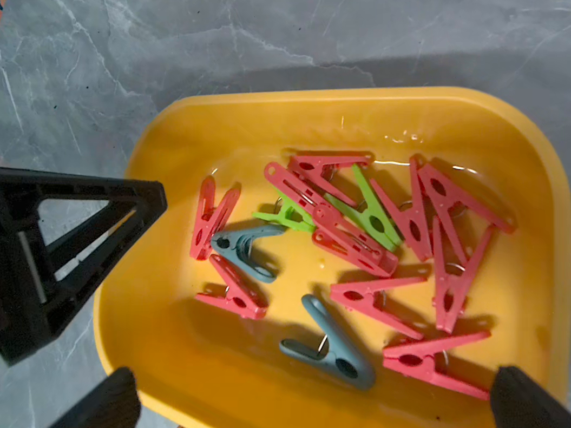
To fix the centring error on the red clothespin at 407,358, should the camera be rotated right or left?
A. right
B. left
A
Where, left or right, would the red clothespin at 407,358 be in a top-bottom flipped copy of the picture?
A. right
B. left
A
